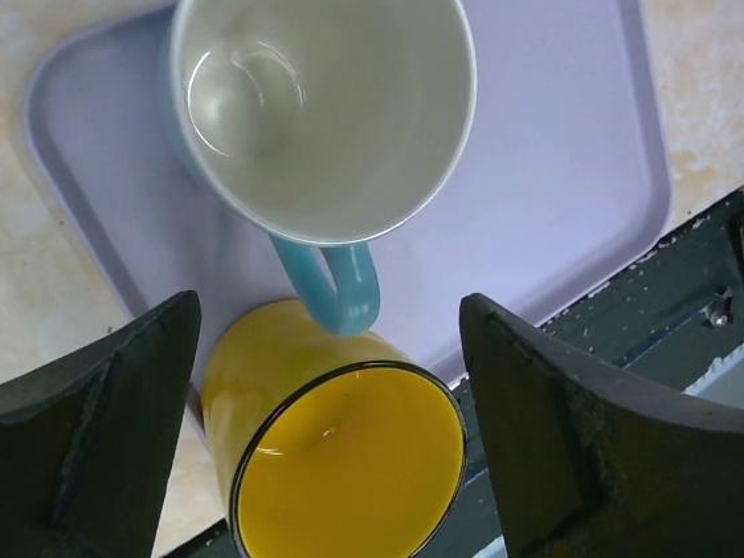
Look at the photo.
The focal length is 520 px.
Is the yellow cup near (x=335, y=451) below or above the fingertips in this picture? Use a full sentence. In the picture, the yellow cup near (x=335, y=451) is below the fingertips.
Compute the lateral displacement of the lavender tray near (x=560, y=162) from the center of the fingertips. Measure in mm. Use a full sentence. The off-center distance of the lavender tray near (x=560, y=162) from the gripper centerline is 130 mm to the right.
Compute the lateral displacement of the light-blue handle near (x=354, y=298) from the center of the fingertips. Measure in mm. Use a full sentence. The off-center distance of the light-blue handle near (x=354, y=298) from the gripper centerline is 7 mm to the right.
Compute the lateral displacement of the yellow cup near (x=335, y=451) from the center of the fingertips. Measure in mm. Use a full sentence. The off-center distance of the yellow cup near (x=335, y=451) from the gripper centerline is 3 mm to the right.
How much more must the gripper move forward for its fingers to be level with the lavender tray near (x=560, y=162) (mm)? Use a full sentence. Projected onto the approach axis, the distance from the fingertips to the lavender tray near (x=560, y=162) comes to 142 mm.
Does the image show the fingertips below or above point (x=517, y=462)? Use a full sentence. In the image, the fingertips are above point (x=517, y=462).
